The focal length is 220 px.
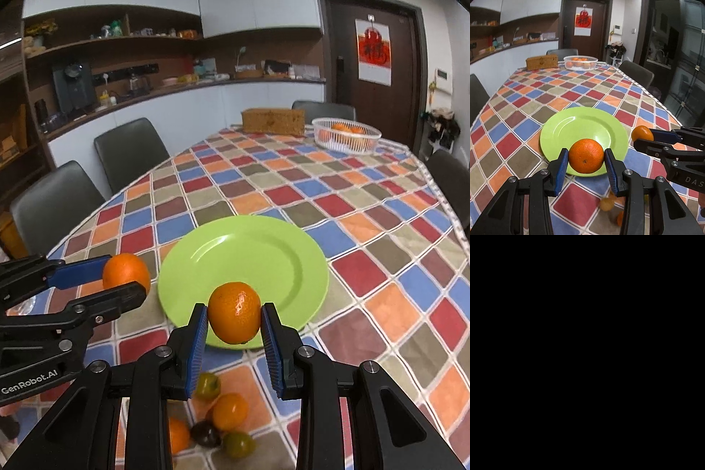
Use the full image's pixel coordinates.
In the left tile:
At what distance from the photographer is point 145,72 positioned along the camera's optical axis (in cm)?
136.3

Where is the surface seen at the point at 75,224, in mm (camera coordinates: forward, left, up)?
(709, 619, 50)

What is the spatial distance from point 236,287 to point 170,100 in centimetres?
149.4

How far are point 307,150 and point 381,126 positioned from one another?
1.78 metres

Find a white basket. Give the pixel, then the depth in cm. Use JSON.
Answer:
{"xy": [346, 136], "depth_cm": 59.0}

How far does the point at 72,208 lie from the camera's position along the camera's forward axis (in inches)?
27.65

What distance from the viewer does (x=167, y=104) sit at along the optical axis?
3.995 ft

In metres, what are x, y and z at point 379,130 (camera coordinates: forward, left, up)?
(1.709, -1.435, 1.077)

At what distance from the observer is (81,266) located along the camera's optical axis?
0.454 ft

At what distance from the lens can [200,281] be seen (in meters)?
0.29

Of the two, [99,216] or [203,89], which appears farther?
[203,89]

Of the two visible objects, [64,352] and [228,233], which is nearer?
[64,352]

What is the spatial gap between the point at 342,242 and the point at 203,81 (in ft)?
6.80

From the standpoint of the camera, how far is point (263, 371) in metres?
0.19

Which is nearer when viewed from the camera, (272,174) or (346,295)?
(346,295)

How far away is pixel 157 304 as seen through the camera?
0.27 meters

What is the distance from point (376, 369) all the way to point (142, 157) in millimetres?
1194

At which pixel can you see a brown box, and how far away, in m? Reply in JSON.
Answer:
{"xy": [273, 121], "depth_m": 0.805}

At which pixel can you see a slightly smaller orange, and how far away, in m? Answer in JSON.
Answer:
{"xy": [235, 312], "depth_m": 0.103}

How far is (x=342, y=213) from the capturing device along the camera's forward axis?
0.39 meters
